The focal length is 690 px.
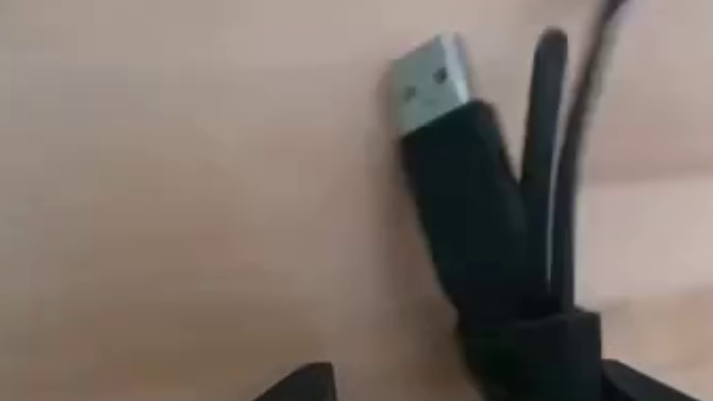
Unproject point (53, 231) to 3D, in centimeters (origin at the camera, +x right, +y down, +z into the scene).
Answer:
(-3.9, 0.4, 9.2)

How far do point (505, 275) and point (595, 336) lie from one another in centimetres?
1.6

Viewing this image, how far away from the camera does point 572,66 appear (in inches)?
4.79

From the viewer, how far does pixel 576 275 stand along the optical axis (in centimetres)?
11.9

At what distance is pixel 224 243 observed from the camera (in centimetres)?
9.9

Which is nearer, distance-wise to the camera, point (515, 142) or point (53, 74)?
point (53, 74)

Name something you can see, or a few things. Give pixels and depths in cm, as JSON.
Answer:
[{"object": "silver plug", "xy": [509, 292], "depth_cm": 10.2}]

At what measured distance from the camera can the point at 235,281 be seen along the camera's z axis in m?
0.10

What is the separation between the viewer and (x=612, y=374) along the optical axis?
94 mm

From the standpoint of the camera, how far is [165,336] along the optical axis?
0.313 feet

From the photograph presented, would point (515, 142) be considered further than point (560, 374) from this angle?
Yes

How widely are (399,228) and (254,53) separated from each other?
3.4cm

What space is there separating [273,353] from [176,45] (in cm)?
4.6

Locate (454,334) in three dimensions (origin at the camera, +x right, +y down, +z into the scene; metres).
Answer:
(0.016, 0.022, 0.110)

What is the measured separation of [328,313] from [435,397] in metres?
0.02

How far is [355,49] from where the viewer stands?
0.11 m

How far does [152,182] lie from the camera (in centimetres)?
9.7

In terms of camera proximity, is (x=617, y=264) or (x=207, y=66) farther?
(x=617, y=264)
